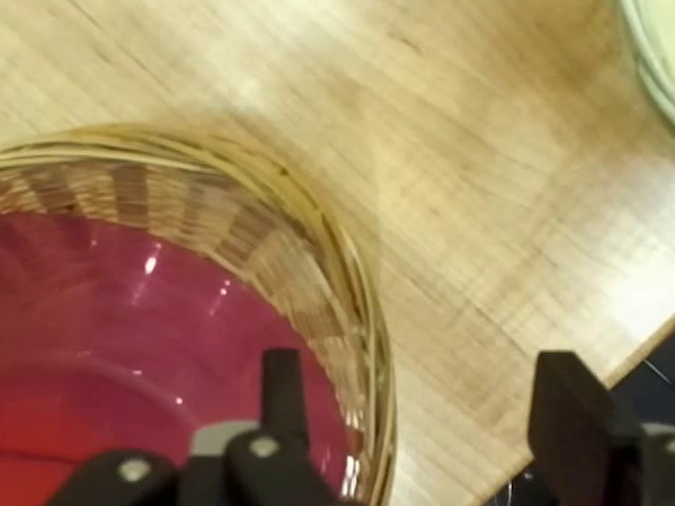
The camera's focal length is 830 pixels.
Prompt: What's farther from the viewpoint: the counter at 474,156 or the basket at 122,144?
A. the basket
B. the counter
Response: B

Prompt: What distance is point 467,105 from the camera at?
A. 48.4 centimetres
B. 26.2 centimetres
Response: B

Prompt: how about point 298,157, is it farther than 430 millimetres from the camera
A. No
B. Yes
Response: A

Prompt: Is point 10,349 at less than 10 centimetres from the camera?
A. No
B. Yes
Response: A

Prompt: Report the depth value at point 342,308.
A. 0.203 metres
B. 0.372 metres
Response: A

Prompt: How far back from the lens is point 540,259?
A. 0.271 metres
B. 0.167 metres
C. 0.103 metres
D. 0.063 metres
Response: A

